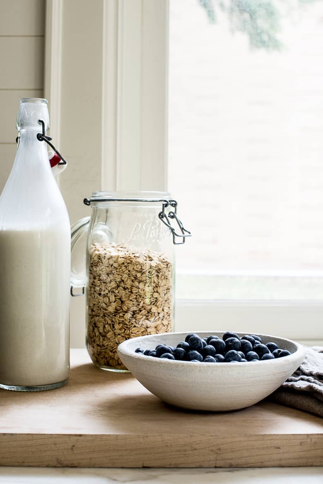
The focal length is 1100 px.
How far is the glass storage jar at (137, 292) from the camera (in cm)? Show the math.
Edges: (126, 192), (126, 371)
Physical span ≈ 20.0 cm
Span in the image = 371 − 192 = 179 px
Distance = focal length × physical span / span in the image = 1100 × 20.0 / 179 = 122.9 cm
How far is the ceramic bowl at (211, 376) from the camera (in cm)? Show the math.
Edges: (117, 352), (304, 358)
Physical span ≈ 17.9 cm
Span in the image = √((304 − 117)² + (358 − 352)²) = 187 px
Distance = focal length × physical span / span in the image = 1100 × 17.9 / 187 = 105.3 cm
